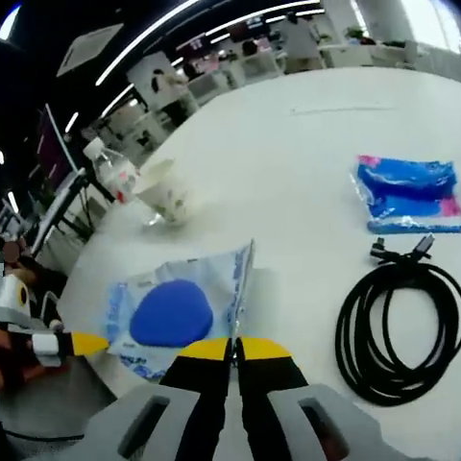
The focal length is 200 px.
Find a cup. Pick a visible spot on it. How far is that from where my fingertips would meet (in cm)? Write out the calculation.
Where the fingertips would meet: pixel (246, 322), depth: about 12.8 cm
Cup: pixel (158, 189), depth: about 23.7 cm
Forward = object depth - fingertip depth = 23.7 - 12.8 = 10.9 cm
Right of the fingertips: about -9.9 cm
Down from the fingertips: about -11.8 cm
Straight-line distance = sqrt(forward^2 + right^2 + down^2) = sqrt(10.9^2 + (-9.9)^2 + (-11.8)^2) = 18.9 cm
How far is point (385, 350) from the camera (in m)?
0.099
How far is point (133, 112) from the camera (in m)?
3.562
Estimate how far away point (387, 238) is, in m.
0.147
